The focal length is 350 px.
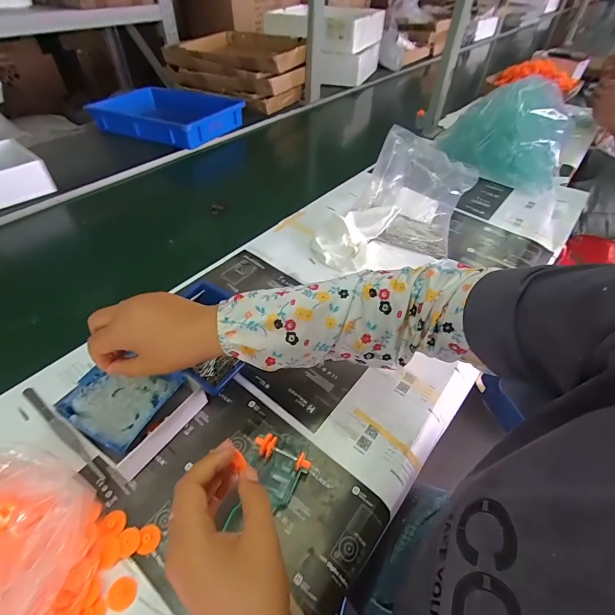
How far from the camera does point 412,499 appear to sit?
1.643 feet

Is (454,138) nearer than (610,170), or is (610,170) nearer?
(454,138)

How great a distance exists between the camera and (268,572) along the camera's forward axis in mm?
226

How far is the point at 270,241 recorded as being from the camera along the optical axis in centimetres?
63.0

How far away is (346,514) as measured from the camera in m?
0.339

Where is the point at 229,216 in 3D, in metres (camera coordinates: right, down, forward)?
(-0.227, -0.264, 1.016)

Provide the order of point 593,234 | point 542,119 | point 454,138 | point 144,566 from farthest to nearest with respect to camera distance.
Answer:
point 593,234, point 454,138, point 542,119, point 144,566

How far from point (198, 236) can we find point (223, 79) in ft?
1.699

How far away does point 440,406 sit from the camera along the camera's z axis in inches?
16.67

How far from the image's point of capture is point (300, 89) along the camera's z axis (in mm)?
1196

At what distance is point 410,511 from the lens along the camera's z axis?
48.7cm

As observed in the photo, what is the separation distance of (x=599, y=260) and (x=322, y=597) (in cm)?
134.0

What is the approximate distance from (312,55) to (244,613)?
1.479 meters

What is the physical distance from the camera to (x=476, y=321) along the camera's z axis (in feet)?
0.899

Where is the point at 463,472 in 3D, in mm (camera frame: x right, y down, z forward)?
(483, 508, 1081)

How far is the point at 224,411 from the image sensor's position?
0.403m

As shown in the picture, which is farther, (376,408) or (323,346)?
(376,408)

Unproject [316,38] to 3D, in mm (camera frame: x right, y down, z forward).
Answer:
(33, -941, 1226)

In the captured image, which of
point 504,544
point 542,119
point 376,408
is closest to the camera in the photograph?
point 504,544

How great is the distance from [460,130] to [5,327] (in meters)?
1.088

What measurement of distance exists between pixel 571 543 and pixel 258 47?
5.258 ft

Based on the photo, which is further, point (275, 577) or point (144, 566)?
point (144, 566)

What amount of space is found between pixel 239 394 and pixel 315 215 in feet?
1.354
